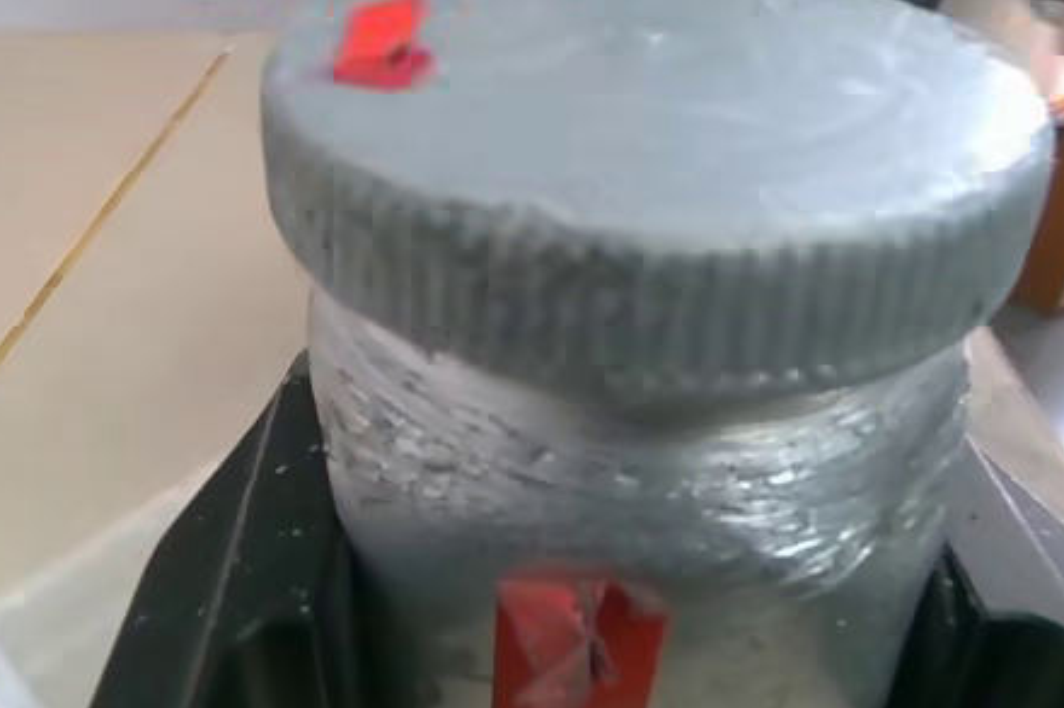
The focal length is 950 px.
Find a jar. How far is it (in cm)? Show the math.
Pixel: (649, 614)
Endpoints: (317, 402), (961, 402)
Apparent span = 961 - 317 = 644 px
True span ≈ 4.1 cm
Depth = focal length · true span / apparent span = 950 · 4.1 / 644 = 6.0 cm
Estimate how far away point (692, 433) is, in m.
0.05
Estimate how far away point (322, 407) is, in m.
0.06
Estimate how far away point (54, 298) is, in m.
0.39
